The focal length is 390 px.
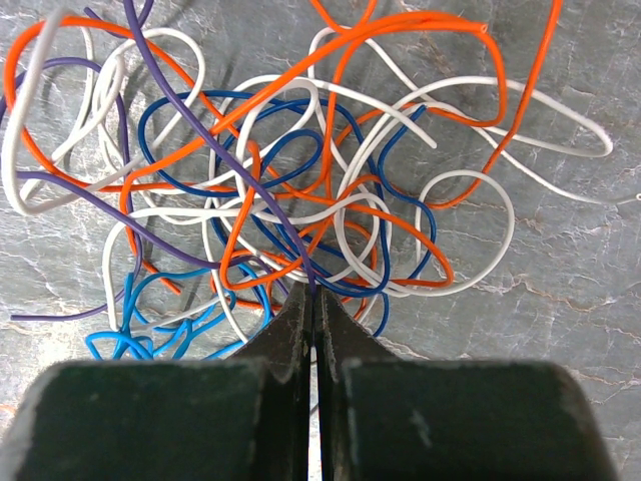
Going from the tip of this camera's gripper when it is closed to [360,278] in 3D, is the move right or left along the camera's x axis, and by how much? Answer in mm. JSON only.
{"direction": "right", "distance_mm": 18}

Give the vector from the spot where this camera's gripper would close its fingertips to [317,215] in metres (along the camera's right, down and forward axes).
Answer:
(0.002, -0.027, -0.018)

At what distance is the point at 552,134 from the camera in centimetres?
14.4

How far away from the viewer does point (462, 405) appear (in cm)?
3.2

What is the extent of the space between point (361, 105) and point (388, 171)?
0.084 ft

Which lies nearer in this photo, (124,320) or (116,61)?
(116,61)

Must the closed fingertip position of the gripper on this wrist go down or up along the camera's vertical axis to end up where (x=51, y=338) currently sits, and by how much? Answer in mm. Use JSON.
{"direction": "down", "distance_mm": 21}

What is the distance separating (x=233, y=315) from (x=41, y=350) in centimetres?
8.0

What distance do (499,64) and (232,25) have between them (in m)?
0.09

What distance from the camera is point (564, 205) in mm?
155

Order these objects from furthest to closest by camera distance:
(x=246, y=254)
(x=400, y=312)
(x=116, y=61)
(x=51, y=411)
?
1. (x=400, y=312)
2. (x=246, y=254)
3. (x=116, y=61)
4. (x=51, y=411)

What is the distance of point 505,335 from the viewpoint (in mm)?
176

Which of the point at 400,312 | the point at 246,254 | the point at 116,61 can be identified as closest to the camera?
the point at 116,61

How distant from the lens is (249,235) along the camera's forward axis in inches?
5.81

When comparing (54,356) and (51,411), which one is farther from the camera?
(54,356)

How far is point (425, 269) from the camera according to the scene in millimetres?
160

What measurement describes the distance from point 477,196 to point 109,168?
13.5cm

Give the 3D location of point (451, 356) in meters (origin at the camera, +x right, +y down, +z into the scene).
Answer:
(0.060, 0.052, 0.178)

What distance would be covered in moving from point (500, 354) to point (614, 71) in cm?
12.2

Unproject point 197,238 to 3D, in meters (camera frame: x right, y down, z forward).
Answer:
(-0.045, -0.001, 0.147)

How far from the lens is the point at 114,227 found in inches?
5.51

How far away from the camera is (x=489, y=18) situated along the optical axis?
12.8 cm

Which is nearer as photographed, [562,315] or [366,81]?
[366,81]

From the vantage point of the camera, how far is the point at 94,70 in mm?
123

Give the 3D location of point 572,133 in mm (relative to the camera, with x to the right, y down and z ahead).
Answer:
(95, -40, 144)

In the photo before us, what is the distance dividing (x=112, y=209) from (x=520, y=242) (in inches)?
5.89

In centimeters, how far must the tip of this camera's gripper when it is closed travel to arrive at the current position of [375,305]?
3.1
